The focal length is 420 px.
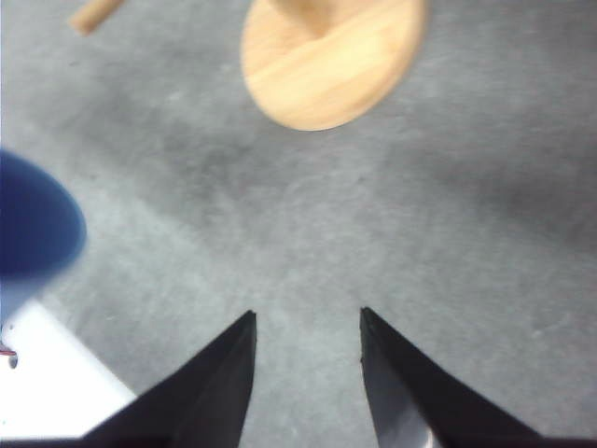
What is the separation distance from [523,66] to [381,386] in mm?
237

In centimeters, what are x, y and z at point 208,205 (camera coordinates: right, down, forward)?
(-8.5, -1.5, 36.6)

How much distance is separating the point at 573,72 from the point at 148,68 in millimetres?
365

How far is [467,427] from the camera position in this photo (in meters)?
0.07

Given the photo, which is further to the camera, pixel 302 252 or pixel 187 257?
pixel 187 257

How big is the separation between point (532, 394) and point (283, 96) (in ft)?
0.84

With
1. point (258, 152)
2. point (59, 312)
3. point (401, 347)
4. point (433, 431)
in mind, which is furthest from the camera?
point (59, 312)

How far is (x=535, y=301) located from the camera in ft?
0.79

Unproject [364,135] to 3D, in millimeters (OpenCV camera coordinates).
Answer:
(41, -63, 303)

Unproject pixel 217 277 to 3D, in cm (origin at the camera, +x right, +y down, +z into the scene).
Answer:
(-7.4, 4.6, 35.2)

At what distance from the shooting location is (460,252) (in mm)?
264

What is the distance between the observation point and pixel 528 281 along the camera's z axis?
0.802 feet

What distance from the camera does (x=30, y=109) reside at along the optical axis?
1.707 feet

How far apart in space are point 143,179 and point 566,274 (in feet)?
1.17

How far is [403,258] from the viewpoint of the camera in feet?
0.92

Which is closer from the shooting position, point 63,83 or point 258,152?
point 258,152

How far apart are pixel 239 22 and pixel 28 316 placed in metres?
0.39

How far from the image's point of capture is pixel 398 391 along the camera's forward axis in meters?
0.09

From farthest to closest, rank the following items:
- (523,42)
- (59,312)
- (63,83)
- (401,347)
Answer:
(63,83)
(59,312)
(523,42)
(401,347)

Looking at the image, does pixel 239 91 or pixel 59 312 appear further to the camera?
pixel 59 312

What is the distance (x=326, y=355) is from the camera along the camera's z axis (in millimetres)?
299

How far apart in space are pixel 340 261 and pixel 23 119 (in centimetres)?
46.3

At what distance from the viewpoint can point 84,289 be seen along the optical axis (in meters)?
0.43
